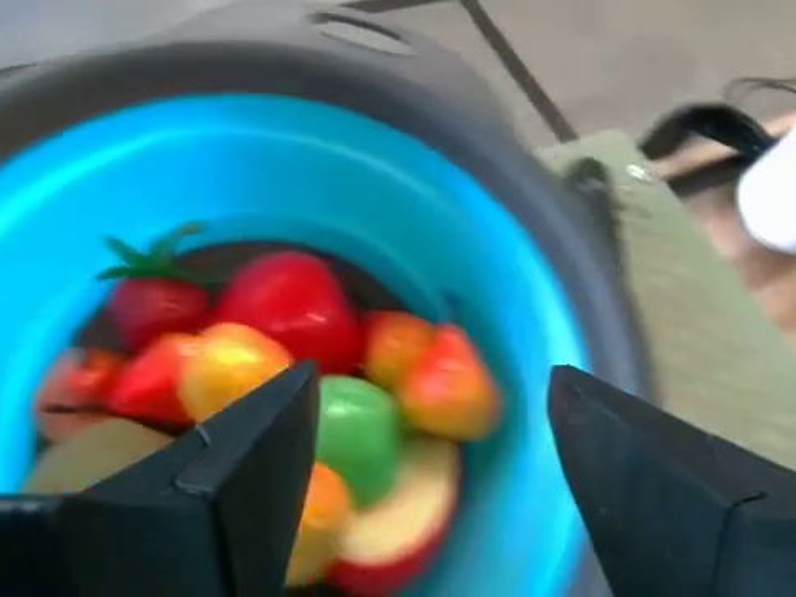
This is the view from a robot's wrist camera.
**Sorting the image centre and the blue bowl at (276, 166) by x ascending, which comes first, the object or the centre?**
the object

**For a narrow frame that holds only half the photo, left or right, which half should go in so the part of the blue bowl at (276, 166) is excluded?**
right

